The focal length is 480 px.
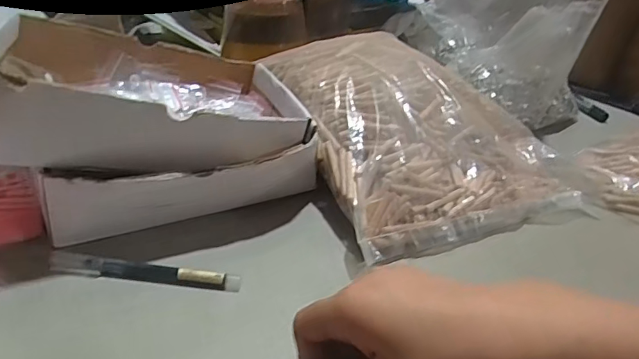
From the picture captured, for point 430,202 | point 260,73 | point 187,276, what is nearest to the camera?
point 187,276

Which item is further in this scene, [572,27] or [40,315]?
[572,27]

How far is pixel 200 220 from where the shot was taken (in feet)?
1.422

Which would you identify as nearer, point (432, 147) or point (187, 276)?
point (187, 276)

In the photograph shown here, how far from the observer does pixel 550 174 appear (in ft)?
1.668

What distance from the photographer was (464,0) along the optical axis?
2.432ft

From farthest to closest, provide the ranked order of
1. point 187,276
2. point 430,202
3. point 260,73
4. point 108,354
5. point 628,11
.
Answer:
1. point 628,11
2. point 260,73
3. point 430,202
4. point 187,276
5. point 108,354

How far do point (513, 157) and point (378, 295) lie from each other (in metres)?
0.318

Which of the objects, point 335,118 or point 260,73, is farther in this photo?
point 260,73

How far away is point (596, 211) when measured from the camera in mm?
492

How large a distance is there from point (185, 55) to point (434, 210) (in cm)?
30.5

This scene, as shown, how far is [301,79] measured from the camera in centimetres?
51.2

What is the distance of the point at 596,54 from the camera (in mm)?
856

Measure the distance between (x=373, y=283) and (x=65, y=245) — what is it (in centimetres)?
25.6

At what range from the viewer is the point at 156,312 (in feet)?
1.082

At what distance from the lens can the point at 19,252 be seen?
0.359 metres

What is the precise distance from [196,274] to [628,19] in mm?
839

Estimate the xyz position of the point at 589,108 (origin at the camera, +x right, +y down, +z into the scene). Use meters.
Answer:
(0.405, -0.108, 0.728)

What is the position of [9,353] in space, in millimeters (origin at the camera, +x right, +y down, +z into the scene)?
(-187, 105, 292)

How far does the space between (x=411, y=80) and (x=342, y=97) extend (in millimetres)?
82

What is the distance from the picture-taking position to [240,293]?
35.5 centimetres

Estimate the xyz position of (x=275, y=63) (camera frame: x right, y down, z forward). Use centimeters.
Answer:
(-5.1, -13.3, 55.7)

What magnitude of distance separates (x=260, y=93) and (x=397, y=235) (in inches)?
9.10
